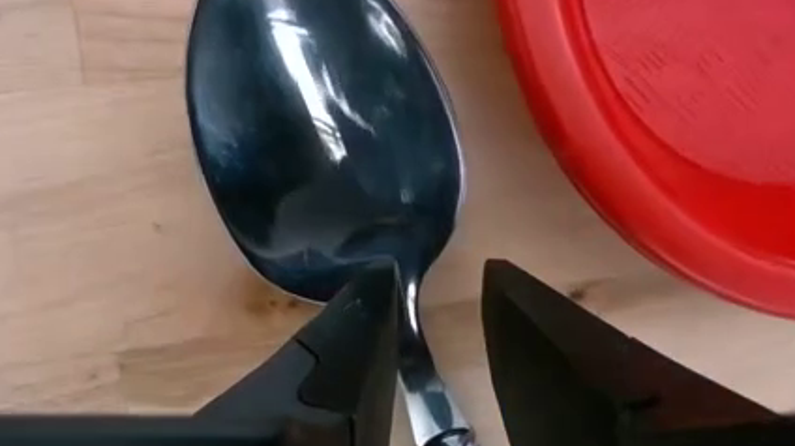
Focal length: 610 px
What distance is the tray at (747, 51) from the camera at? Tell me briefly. Approximately 10.8 cm.
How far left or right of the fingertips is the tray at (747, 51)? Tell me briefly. Estimate: 5.6 cm to the right.
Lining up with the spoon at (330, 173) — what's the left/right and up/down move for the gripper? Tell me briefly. Shift 1.8 cm to the left and 2.4 cm up.
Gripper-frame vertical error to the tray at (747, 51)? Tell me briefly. It's 4.1 cm up.
